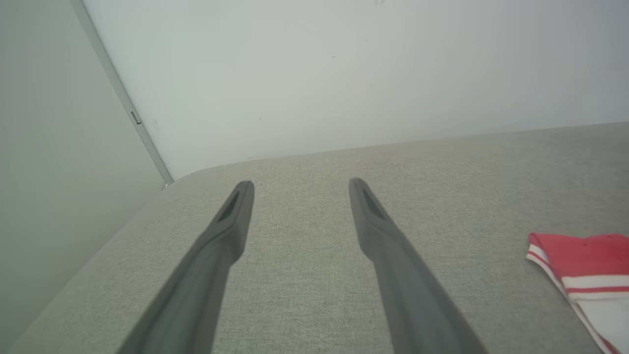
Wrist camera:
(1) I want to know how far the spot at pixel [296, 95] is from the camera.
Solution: 0.602 metres
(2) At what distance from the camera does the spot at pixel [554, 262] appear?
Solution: 0.189 metres
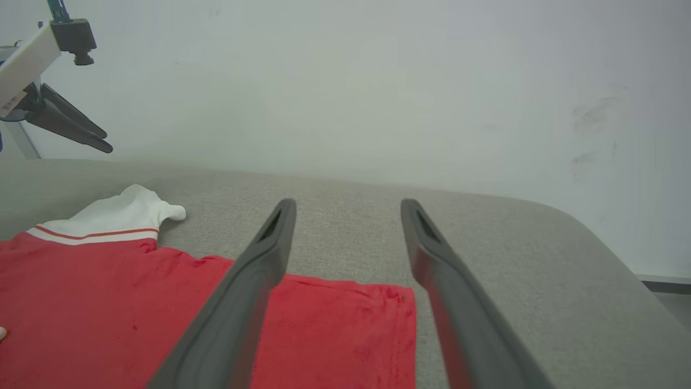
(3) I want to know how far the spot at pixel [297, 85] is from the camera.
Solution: 0.529 metres
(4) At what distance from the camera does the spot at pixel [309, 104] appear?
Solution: 0.543 metres
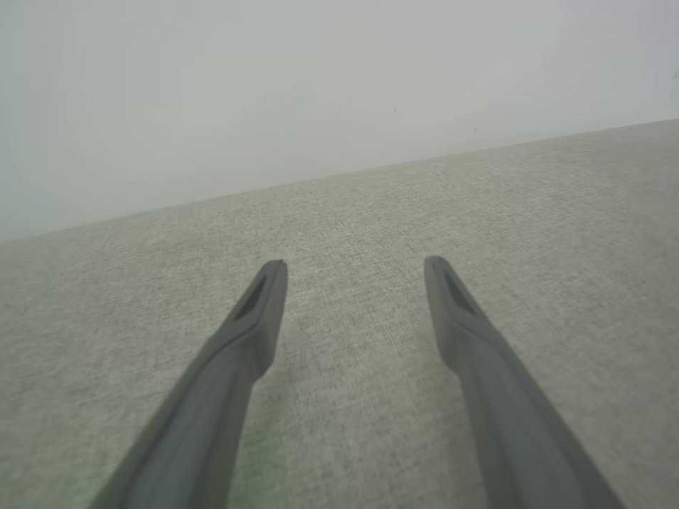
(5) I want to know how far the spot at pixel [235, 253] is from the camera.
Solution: 0.191 metres
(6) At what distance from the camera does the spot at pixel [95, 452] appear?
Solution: 0.105 metres
